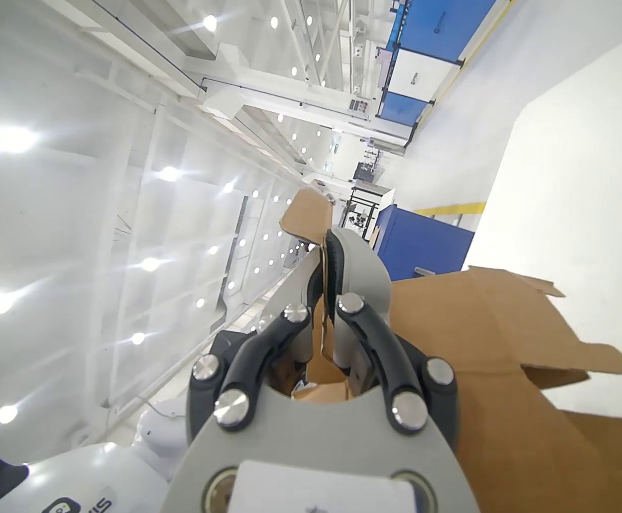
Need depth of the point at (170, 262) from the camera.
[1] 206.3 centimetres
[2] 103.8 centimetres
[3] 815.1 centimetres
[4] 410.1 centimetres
[4] 410.1 centimetres
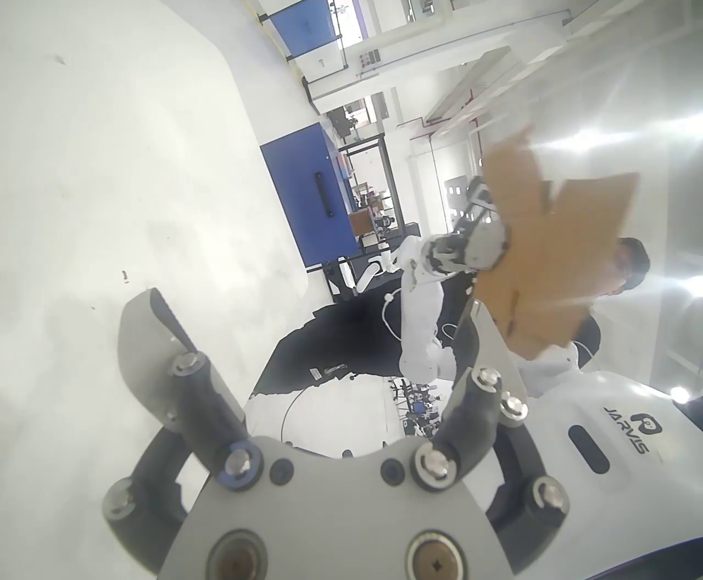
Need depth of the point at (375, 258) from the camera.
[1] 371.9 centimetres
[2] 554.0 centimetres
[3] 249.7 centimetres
[1] 371.9 centimetres
